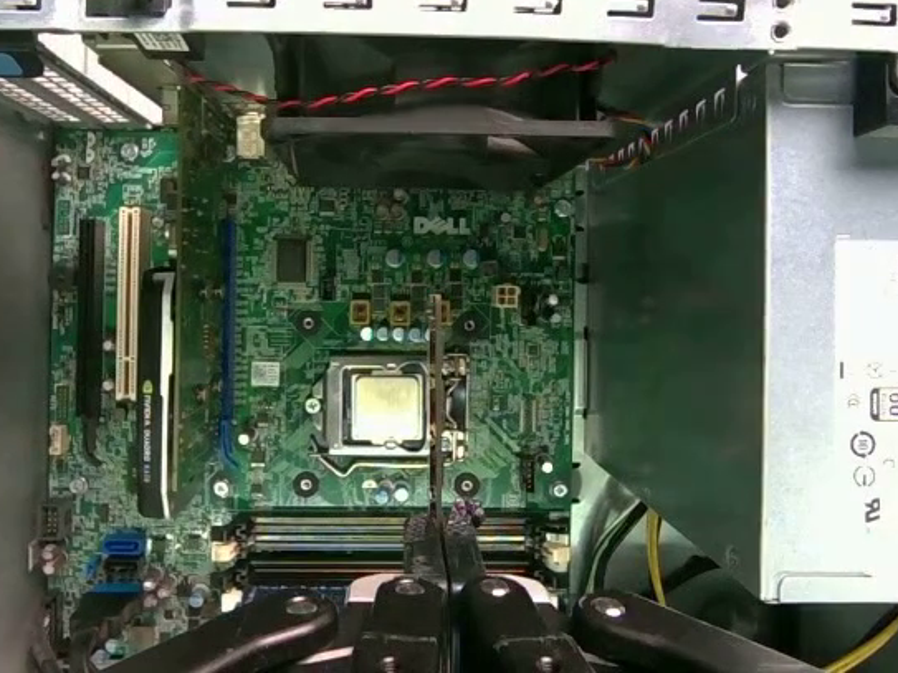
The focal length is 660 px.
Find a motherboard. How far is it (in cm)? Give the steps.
Pixel: (247, 384)
Opposite edges: (52, 373), (572, 404)
Apparent span = √((572 - 52)² + (404 - 373)²) = 521 px
True span ≈ 24.3 cm
Distance = focal length · true span / apparent span = 660 · 24.3 / 521 = 30.8 cm
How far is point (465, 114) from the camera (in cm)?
16.4
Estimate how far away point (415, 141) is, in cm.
18.3
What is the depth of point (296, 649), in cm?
10.1
